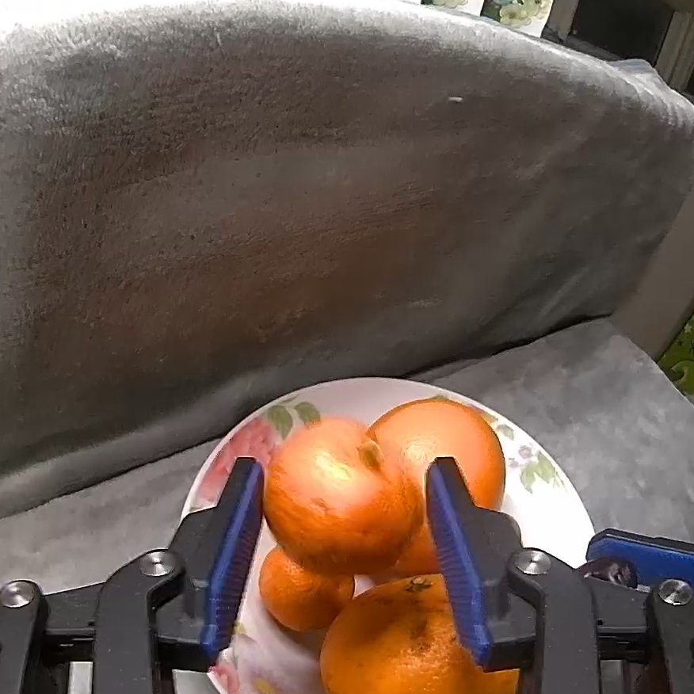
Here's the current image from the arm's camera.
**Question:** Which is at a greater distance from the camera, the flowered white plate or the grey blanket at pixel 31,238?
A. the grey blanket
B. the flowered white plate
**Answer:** B.

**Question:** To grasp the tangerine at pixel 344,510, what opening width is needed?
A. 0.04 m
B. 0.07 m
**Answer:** A.

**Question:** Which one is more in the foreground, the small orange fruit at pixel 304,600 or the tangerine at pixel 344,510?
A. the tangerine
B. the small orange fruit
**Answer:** A.

